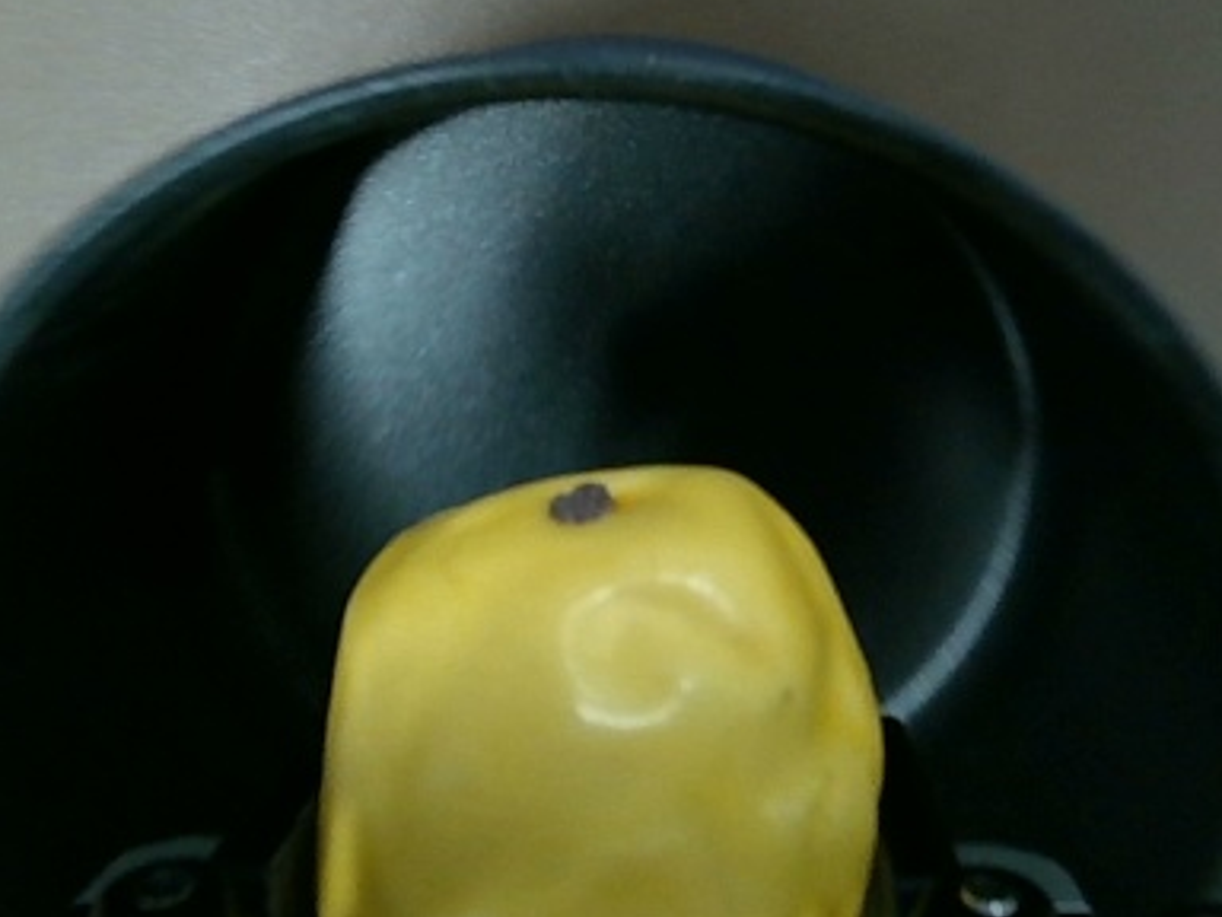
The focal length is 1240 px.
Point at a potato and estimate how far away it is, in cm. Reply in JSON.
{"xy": [603, 781], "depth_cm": 12.4}
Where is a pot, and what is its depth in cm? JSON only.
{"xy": [622, 291], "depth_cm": 20.1}
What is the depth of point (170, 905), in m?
0.110
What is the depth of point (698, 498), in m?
0.137
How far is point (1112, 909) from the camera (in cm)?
17.1
